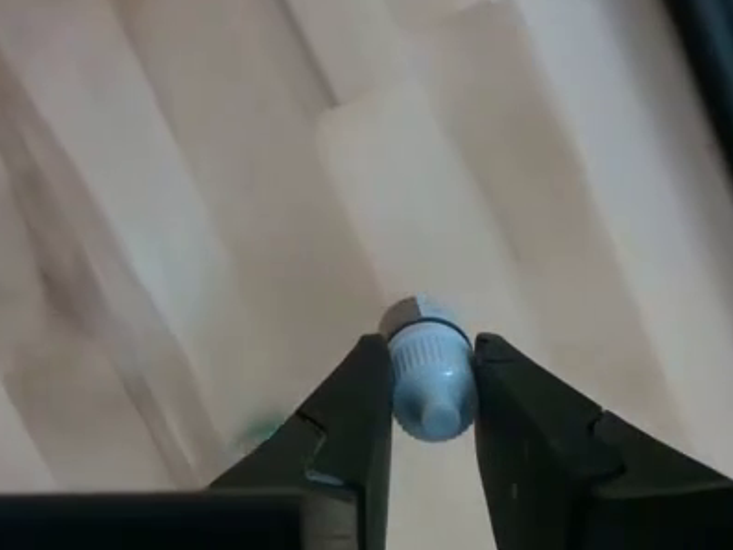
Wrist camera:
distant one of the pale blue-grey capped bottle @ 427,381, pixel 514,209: pixel 514,209
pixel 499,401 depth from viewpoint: 3.5 inches
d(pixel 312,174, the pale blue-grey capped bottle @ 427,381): 5.3 inches
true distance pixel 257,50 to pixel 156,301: 3.7 inches
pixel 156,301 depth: 8.3 inches
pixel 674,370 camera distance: 9.0 inches
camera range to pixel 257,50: 8.2 inches
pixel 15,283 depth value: 8.2 inches
